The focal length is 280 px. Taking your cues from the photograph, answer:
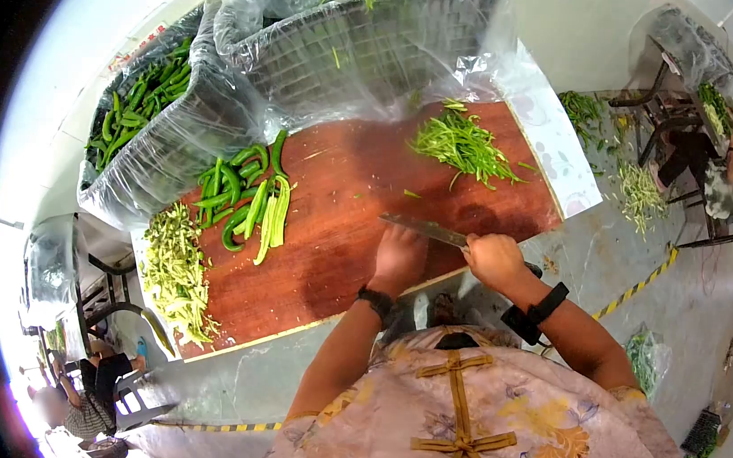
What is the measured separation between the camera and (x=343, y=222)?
21.11 inches

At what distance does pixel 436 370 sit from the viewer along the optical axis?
25.8 centimetres

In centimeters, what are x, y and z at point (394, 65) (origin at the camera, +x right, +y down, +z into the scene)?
(4.2, -30.5, 44.6)

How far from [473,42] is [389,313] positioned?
529 millimetres

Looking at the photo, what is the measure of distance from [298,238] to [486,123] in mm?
456

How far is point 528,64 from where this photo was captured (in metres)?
0.532

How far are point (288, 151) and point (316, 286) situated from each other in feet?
0.970

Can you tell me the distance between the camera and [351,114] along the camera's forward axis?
0.550 meters

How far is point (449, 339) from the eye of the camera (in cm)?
35.0

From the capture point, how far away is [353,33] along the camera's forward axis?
375 mm

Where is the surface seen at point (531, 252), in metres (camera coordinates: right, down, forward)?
(0.788, 0.110, 1.146)

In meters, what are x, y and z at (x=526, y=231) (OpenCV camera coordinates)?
(0.319, 0.002, 0.486)

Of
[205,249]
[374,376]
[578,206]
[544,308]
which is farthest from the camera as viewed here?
[205,249]

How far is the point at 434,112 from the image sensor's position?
0.524m

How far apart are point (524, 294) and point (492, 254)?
0.243 ft

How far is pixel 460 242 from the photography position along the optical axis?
0.432m

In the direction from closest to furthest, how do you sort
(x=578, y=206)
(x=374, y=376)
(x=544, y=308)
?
1. (x=374, y=376)
2. (x=544, y=308)
3. (x=578, y=206)

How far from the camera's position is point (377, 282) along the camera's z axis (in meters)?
0.446

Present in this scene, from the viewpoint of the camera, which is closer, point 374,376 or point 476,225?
point 374,376

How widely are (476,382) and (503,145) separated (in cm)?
46.8

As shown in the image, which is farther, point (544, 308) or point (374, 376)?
point (544, 308)

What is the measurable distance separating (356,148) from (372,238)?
189 millimetres

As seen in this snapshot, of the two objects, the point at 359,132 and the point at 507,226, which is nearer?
the point at 507,226
